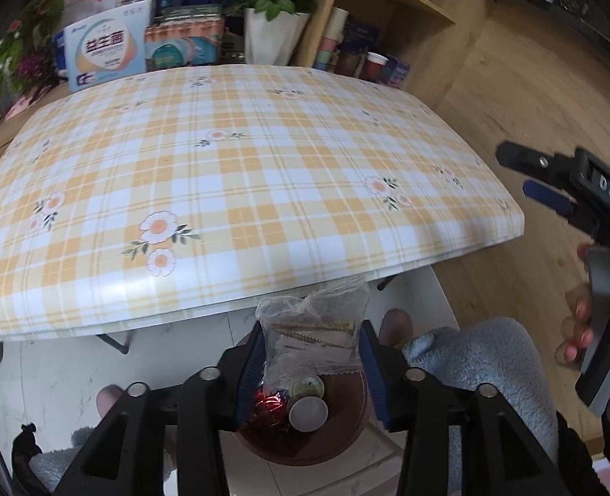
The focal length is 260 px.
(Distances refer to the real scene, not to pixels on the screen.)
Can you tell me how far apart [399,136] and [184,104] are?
0.401m

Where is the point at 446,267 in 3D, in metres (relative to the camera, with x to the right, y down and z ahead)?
(0.544, 0.071, 0.871)

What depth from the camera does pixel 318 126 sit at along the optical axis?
38.0 cm

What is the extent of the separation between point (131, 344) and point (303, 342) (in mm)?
671

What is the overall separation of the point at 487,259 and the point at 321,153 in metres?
0.706

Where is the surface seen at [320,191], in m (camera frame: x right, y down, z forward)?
(0.018, -0.065, 0.289)

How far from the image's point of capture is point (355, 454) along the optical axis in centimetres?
48.5

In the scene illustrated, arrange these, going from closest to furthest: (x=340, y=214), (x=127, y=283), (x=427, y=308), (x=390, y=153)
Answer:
(x=127, y=283)
(x=340, y=214)
(x=390, y=153)
(x=427, y=308)

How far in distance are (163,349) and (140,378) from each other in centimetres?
10.7

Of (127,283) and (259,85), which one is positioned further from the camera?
(259,85)

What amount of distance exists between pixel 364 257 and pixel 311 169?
0.424 ft

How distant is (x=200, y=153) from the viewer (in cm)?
28.1

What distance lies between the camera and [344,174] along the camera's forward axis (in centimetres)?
32.0

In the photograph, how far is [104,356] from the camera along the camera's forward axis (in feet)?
1.611

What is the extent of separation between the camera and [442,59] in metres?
0.589

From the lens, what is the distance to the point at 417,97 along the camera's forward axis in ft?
2.406

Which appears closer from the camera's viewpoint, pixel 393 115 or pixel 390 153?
pixel 390 153

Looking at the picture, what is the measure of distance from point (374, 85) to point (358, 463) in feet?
3.494

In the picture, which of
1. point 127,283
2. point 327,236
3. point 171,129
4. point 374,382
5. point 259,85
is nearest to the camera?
point 374,382

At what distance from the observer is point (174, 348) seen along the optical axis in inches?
22.69

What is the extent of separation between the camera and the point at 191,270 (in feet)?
0.661

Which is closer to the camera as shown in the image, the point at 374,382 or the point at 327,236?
the point at 374,382

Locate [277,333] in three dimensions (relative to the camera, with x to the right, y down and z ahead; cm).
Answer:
(-1.3, 4.1, 11.6)
